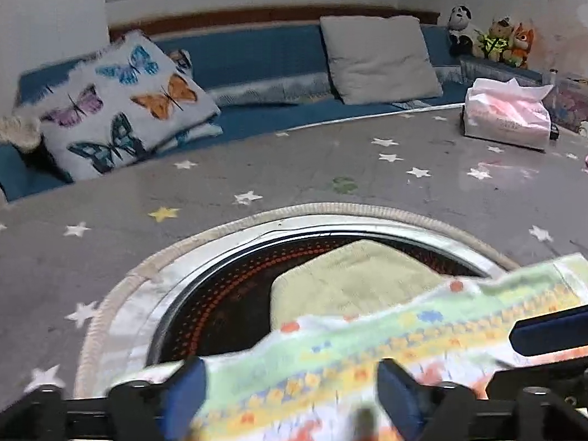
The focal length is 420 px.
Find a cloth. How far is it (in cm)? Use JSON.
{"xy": [365, 276], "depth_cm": 26.5}
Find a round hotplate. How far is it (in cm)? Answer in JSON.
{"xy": [222, 314], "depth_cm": 25.6}
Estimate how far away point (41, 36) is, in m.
1.318
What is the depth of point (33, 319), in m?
0.244
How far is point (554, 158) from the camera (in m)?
0.465
